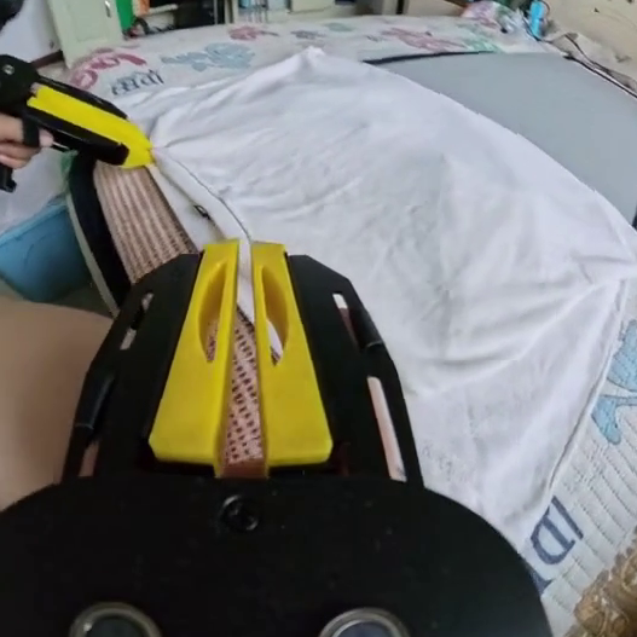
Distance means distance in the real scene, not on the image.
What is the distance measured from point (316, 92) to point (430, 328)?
0.634 meters

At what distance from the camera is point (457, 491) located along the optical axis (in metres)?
0.376

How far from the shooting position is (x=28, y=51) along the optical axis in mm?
2963

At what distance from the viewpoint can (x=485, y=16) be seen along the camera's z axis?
8.152 feet

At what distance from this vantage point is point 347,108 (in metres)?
0.683

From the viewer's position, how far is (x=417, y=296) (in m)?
0.468

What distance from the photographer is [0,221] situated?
1068 mm

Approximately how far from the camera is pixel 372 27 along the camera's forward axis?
5.131ft

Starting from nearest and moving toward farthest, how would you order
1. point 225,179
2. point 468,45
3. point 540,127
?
point 225,179 → point 540,127 → point 468,45

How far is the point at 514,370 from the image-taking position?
44.3 centimetres

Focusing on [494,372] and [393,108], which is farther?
[393,108]

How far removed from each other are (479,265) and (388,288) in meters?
0.154

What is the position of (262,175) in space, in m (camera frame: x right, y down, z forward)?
(-0.093, -0.252, 0.569)

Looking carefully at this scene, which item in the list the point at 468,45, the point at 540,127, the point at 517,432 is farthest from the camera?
the point at 468,45

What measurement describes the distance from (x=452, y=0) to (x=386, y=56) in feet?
11.156

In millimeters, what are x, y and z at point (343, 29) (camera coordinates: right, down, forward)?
(216, -1509, 1434)

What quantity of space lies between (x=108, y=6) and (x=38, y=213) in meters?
4.097

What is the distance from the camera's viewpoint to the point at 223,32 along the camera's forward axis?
125.9 centimetres

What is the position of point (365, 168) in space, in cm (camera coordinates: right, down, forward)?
(9.3, -26.4, 58.4)

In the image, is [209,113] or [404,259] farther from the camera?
[209,113]

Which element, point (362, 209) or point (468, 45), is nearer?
point (362, 209)

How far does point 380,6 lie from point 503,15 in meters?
2.556

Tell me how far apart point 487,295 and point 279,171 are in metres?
0.403
